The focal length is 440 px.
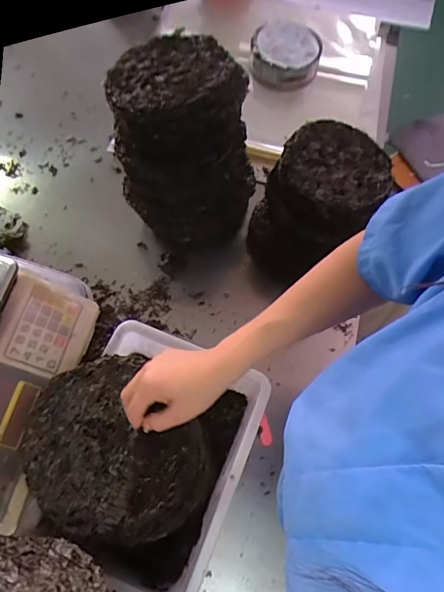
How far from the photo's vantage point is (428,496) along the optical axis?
236 millimetres

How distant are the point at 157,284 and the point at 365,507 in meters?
0.70

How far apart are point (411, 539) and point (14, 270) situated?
560mm

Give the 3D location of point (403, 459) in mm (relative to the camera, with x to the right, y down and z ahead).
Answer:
(103, 93, 253)

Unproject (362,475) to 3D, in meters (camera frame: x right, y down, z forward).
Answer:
(0.084, 0.108, 0.267)

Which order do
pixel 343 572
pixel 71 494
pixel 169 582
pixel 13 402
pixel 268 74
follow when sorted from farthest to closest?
pixel 268 74 → pixel 169 582 → pixel 13 402 → pixel 71 494 → pixel 343 572

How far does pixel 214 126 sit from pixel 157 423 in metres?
0.44

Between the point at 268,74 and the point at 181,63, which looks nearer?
the point at 181,63

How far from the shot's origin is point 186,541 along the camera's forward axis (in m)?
0.68

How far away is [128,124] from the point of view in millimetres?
673

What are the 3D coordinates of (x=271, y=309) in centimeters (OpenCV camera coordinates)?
(5.3, 1.4, 47.1)

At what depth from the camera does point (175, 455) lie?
1.767 ft

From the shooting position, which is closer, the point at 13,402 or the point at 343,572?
the point at 343,572

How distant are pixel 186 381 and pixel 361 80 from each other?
3.443 ft

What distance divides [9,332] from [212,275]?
1.519 feet

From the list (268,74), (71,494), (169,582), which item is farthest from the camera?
(268,74)

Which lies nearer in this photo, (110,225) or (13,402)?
(13,402)

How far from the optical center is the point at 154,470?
20.98 inches

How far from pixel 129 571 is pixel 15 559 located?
0.28m

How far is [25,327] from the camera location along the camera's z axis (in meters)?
0.62

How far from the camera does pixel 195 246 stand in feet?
2.99

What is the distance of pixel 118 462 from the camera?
533 millimetres

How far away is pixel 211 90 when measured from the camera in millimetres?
641
